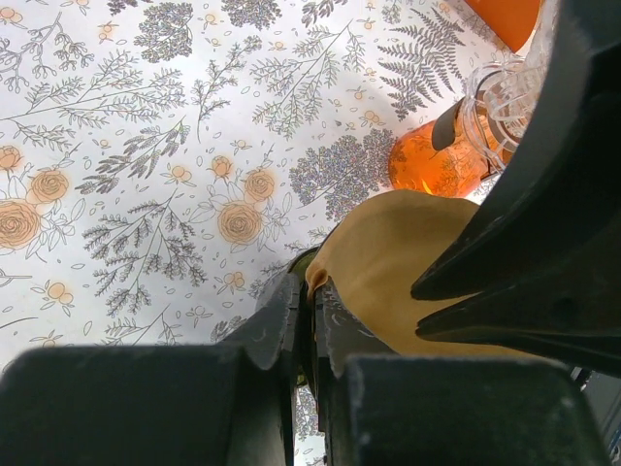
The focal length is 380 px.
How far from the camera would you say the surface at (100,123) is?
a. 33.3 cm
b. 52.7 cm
a.
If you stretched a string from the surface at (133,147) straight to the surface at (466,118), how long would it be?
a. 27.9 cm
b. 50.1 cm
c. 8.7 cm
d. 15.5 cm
a.
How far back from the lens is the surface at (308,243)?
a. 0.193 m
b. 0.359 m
b.
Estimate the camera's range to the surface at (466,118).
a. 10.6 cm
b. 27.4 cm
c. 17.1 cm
b.
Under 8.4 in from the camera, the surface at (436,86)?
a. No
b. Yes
a.
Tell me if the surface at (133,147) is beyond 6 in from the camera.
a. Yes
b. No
a.
